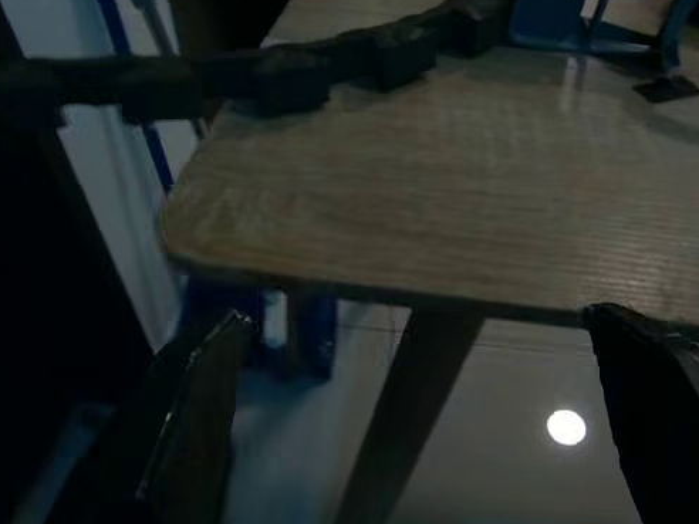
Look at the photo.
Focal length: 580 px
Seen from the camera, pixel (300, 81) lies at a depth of twenty-six centimetres.
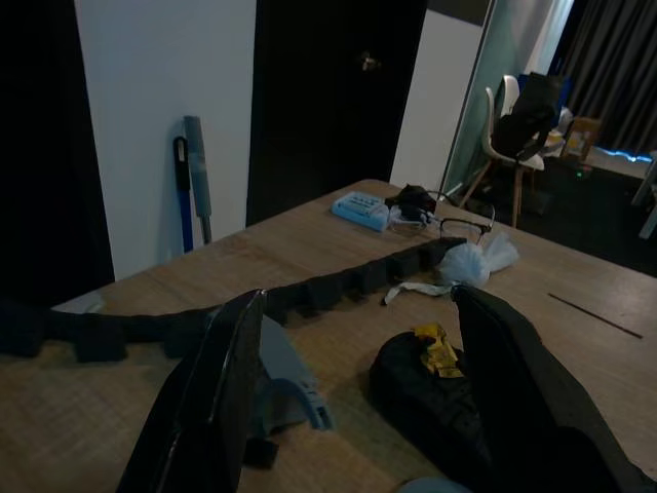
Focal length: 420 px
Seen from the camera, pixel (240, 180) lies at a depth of ninety-four centimetres.
